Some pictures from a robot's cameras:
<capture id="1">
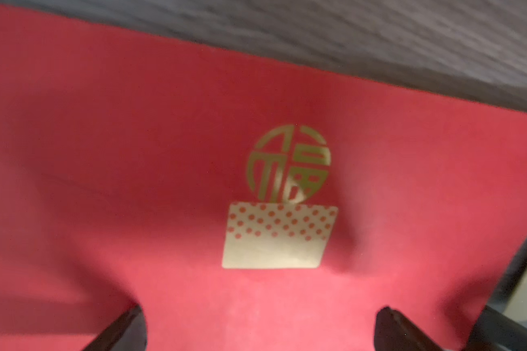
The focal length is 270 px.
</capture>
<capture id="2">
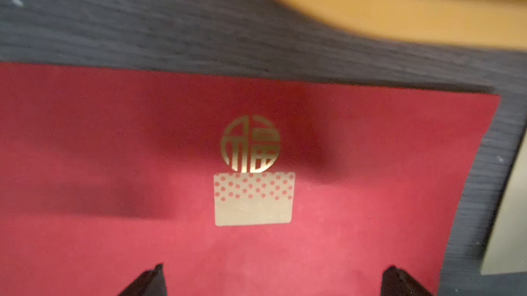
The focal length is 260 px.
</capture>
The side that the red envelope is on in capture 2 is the left.
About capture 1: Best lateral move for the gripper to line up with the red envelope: left.
